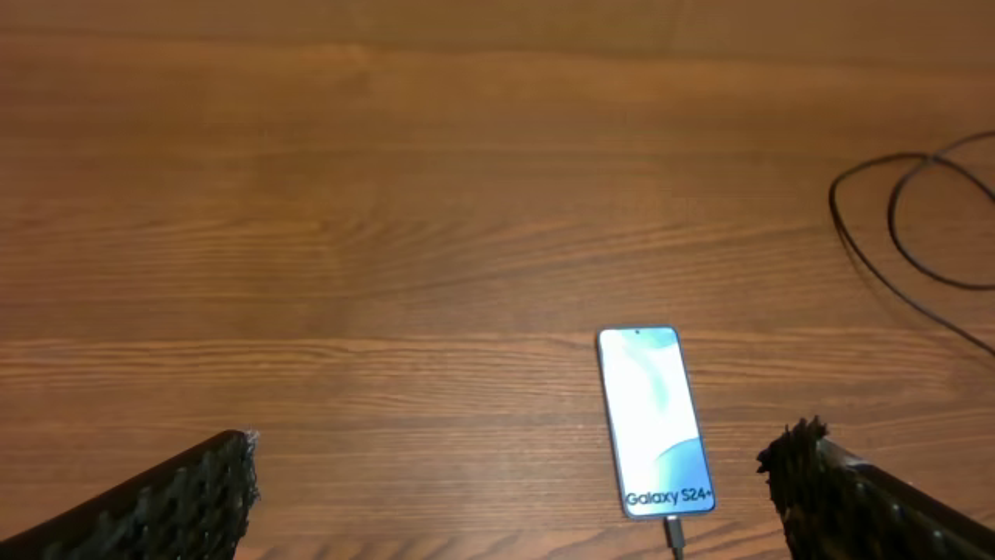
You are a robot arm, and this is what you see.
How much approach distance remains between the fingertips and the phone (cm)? 24 centimeters
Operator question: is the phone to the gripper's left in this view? No
